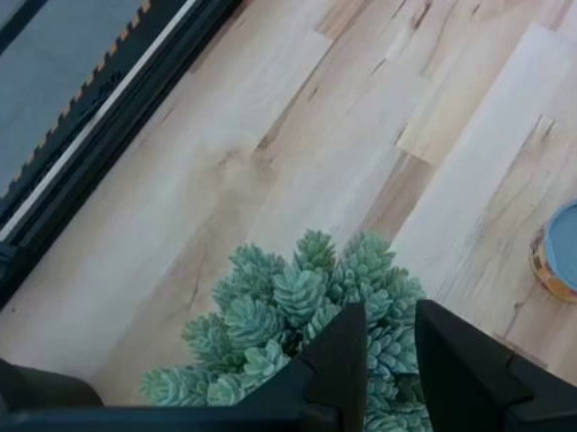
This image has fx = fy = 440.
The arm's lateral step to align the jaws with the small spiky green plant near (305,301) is 28 millimeters to the left.
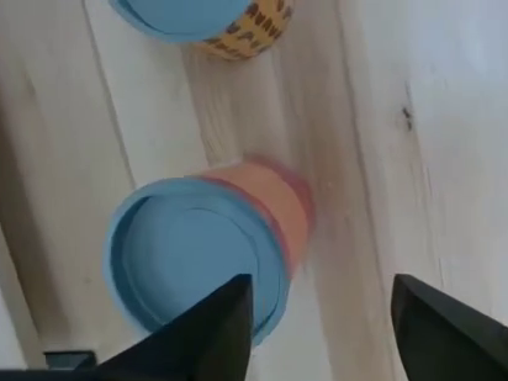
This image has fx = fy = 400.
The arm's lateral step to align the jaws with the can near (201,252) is 38 millimeters to the left.
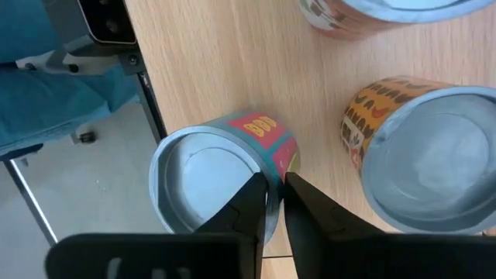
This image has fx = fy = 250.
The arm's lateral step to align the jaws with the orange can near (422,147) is 65 millimeters to the right.
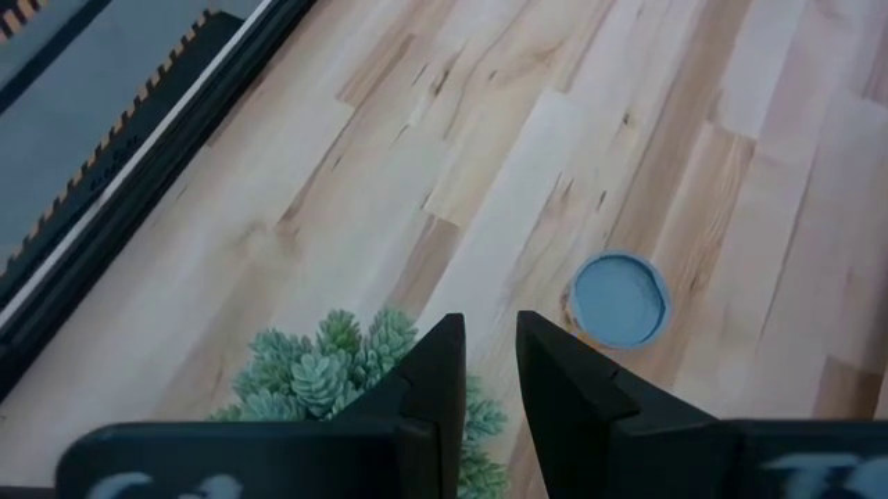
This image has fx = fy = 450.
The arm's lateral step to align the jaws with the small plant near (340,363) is 56 millimeters to the left.
